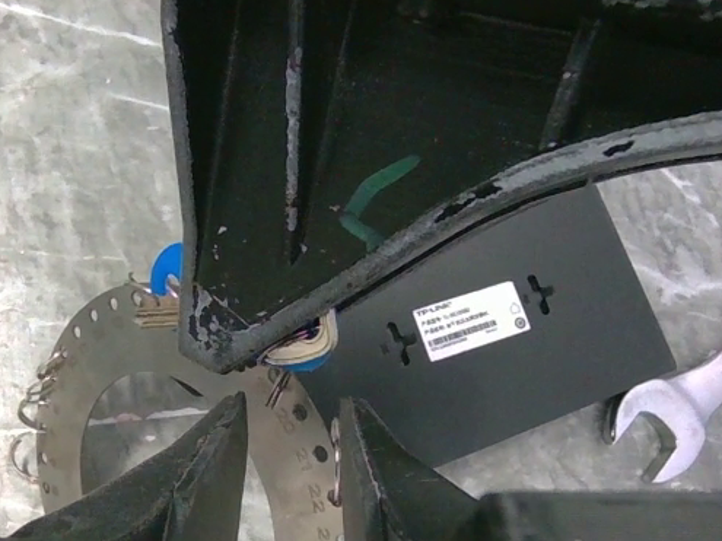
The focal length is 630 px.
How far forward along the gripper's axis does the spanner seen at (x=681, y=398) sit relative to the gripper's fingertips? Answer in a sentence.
Depth-wise, along the approach, the spanner seen at (x=681, y=398) lies in front of the fingers by 7.8 centimeters.
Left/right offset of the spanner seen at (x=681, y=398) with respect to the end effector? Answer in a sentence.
I need to move sideways to line up with the spanner seen at (x=681, y=398), and the move is 16.8 centimeters right.
